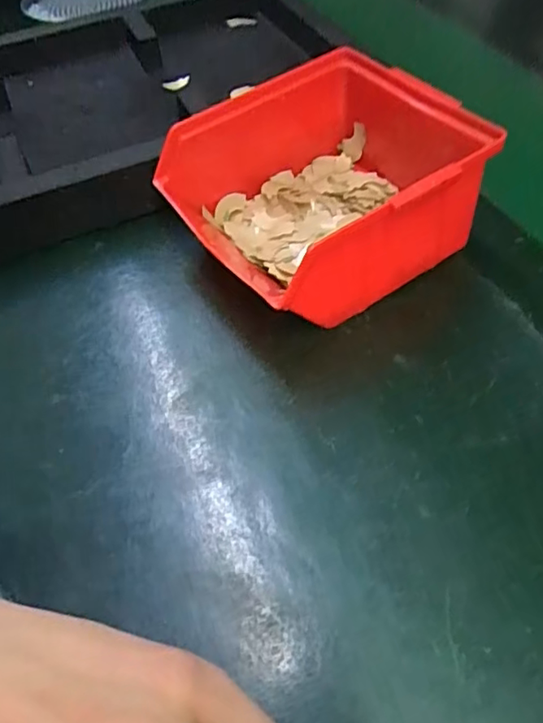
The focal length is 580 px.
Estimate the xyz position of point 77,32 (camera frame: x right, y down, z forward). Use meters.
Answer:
(-0.141, -0.239, 0.420)

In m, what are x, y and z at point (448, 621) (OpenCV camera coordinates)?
(0.062, 0.092, 0.204)

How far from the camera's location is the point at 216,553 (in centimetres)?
22.3

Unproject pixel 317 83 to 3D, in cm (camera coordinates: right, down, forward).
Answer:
(2.4, -14.8, 30.7)

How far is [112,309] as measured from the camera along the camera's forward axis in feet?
0.986

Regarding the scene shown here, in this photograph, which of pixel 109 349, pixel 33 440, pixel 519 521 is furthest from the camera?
pixel 109 349

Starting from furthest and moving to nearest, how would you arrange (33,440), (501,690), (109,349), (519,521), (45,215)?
(45,215) → (109,349) → (33,440) → (519,521) → (501,690)

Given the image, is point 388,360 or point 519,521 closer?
point 519,521

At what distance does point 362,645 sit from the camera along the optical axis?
20.1 cm

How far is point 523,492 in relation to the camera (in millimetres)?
229

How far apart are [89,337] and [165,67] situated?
0.724 feet

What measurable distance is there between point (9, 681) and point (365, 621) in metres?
0.122

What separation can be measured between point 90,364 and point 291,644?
6.31 inches

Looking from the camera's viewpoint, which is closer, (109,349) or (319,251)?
(319,251)

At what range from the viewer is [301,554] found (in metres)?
0.221

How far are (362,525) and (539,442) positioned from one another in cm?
8.3

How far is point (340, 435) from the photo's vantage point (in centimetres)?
25.0

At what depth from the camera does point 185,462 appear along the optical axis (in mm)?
247

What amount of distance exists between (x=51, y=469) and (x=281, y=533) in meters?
0.104

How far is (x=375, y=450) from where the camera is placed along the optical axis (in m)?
0.245

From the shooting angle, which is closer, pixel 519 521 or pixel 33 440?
pixel 519 521

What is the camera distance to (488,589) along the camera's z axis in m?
0.209

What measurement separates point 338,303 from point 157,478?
112 mm
